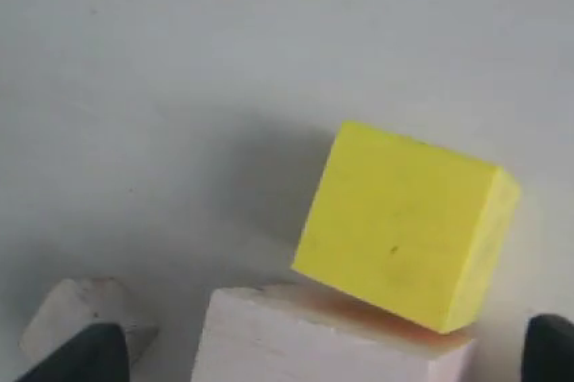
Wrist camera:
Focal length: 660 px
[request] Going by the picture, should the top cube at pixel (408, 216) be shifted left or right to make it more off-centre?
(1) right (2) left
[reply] 1
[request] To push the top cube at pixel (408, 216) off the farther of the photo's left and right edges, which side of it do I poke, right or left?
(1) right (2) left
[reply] 1
